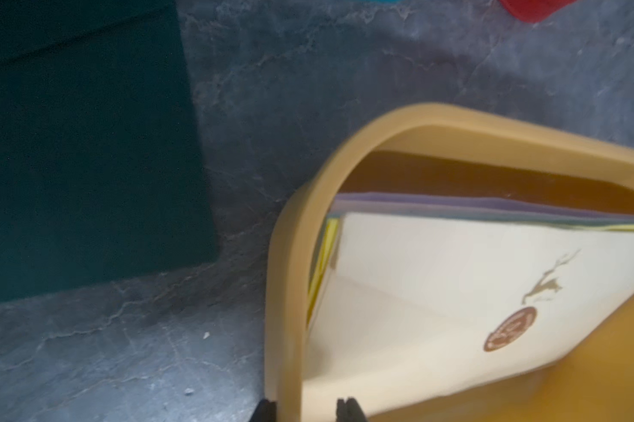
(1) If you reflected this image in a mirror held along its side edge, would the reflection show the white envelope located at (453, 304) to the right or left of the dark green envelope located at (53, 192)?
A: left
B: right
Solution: A: left
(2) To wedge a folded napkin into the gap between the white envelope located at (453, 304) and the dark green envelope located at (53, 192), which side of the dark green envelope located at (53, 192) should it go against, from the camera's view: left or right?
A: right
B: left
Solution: A: right
